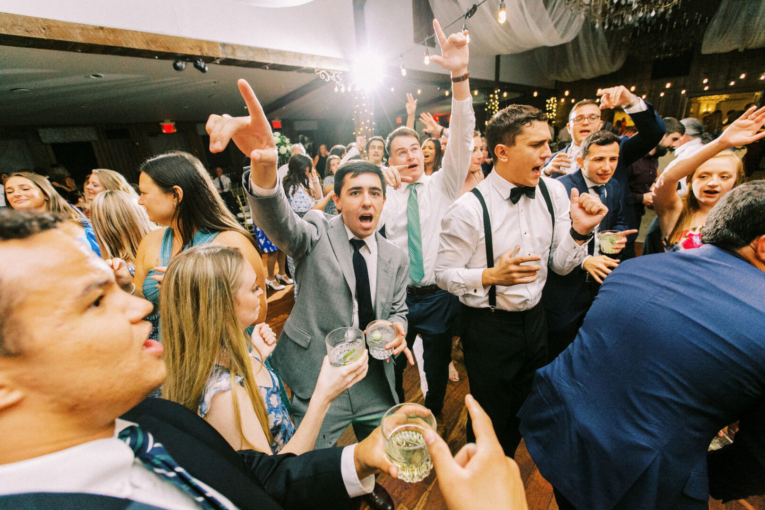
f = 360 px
**Question:** How far apart are the green tie with pattern at pixel [414, 235] and the man in gray suit at pixel [326, 272] in real space, point to point?
**Answer:** 0.64 m.

**Question:** I'm wondering whether the green tie with pattern at pixel [414, 235] is less wide than 0.04 m.
**Answer:** No.

**Question:** Which would the camera see as farther away: the man in gray suit at pixel [326, 272] or the green tie with pattern at pixel [414, 235]?
**Answer:** The green tie with pattern.

**Question:** In the real world, how long is the green tie with pattern at pixel [414, 235]?
**Answer:** 0.47 m.

